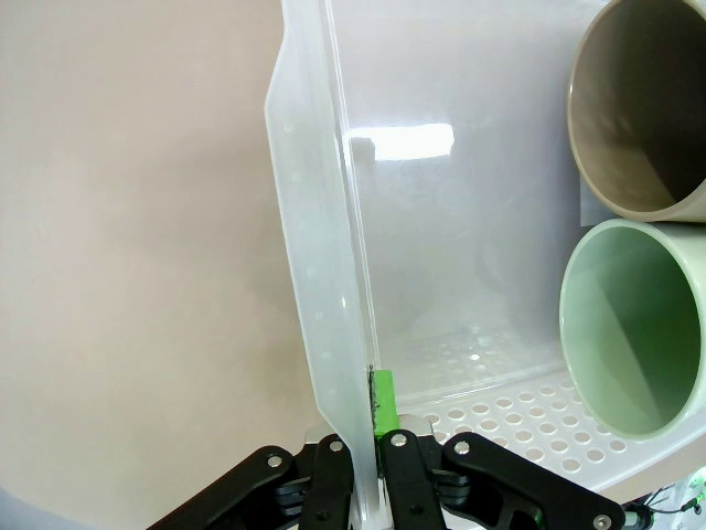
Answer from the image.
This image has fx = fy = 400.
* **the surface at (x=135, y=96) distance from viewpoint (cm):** 16.3
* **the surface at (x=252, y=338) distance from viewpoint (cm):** 19.5
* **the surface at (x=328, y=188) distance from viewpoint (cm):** 8.8
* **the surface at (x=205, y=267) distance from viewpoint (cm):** 18.5
